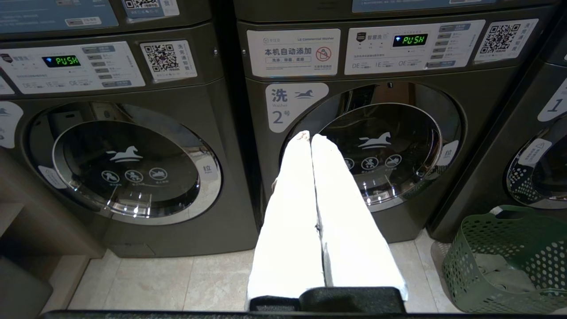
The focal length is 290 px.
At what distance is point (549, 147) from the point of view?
0.860 meters

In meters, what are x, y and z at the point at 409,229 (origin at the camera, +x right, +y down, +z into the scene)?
(0.534, 0.285, 1.248)

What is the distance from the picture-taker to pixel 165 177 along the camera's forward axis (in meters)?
0.935

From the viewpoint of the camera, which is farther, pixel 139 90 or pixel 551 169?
pixel 551 169

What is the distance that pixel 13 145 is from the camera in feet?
2.639

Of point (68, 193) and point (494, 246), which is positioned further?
point (494, 246)

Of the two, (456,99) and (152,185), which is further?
(152,185)

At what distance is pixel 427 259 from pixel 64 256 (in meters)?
1.670

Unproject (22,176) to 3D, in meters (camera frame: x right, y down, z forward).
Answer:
(-0.852, 0.044, 0.938)

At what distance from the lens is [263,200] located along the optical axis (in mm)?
1134

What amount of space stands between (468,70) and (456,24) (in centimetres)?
13.5

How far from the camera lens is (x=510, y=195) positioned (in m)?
1.023

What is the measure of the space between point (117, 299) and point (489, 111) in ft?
5.043

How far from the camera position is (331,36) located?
60.5 cm

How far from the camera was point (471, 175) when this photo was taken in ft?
3.287

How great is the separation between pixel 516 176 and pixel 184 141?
1.060 m

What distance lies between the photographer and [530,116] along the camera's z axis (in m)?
0.788

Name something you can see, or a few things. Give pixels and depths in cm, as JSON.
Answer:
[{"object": "tiled floor", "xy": [146, 283], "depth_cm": 127.2}, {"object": "basket", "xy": [510, 262], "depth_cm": 120.8}]
